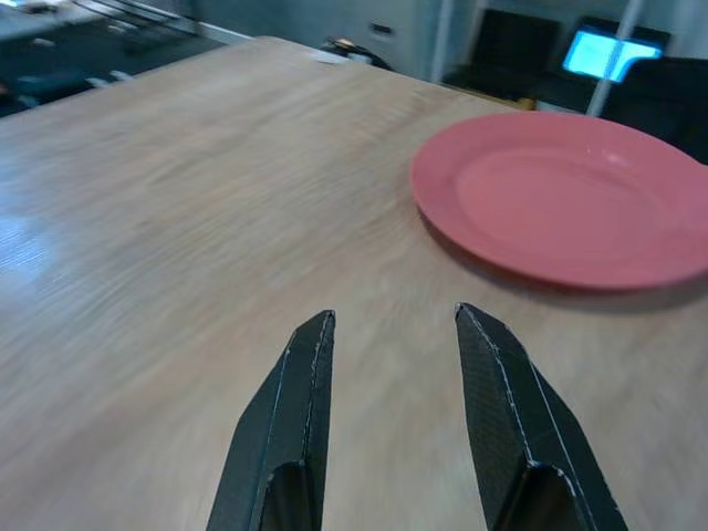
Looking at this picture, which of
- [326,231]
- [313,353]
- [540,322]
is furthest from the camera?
[326,231]

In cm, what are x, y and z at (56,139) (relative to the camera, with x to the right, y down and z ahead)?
(-29.3, -12.2, 43.9)

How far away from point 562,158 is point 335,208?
7.52 inches

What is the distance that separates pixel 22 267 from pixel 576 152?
0.419 metres

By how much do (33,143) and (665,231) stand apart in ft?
1.779

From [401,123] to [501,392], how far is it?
38.3 cm

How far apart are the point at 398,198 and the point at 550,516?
28.0cm

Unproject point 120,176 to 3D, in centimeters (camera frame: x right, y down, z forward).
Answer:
(-20.4, -7.6, 38.8)

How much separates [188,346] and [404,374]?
0.117 m

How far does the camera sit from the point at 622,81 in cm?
103.0

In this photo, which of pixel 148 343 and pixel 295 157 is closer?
pixel 148 343

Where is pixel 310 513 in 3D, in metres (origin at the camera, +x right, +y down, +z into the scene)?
(-0.007, 0.038, 0.069)

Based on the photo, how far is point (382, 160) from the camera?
374 millimetres

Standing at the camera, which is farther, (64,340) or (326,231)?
(326,231)

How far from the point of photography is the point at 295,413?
74 millimetres

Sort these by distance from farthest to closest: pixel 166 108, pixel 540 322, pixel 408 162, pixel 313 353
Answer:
1. pixel 166 108
2. pixel 408 162
3. pixel 540 322
4. pixel 313 353

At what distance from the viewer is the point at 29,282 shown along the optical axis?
0.290 metres

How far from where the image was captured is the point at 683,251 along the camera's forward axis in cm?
27.1

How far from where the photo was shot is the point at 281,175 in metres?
0.373

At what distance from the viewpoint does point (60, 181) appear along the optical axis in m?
0.381

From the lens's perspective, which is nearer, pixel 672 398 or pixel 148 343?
pixel 672 398

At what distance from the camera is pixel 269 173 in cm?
37.8

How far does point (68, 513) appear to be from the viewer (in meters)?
0.185
